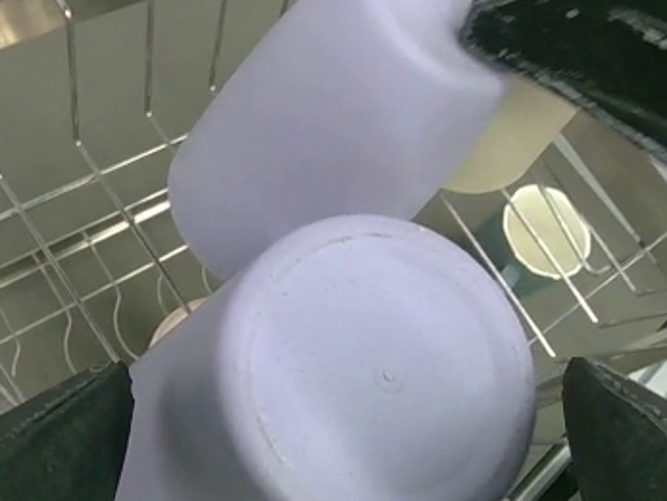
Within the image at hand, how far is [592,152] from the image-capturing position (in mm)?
332

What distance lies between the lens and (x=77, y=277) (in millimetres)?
541

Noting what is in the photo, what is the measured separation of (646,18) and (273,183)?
0.340 ft

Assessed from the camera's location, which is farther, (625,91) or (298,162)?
(298,162)

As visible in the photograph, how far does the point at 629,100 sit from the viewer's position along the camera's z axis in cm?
17.8

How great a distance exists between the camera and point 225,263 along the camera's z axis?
24.3 cm

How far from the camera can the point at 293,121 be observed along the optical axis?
201 mm

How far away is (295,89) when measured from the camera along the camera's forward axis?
0.650 ft

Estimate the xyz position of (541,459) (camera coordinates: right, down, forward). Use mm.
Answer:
(185, 187, 659)

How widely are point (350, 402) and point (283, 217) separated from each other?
0.102 meters

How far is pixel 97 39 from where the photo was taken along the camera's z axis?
679 mm

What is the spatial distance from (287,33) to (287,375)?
0.366 feet

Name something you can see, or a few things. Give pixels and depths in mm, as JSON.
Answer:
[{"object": "lavender tumbler", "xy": [370, 340], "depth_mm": 130}]

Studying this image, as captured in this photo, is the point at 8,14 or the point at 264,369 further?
the point at 8,14

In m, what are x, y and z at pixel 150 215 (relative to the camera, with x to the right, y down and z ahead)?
(-0.140, -0.026, 0.579)

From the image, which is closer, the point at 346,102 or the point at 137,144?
the point at 346,102

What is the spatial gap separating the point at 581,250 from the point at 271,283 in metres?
0.545

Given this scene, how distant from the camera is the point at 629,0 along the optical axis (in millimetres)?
165
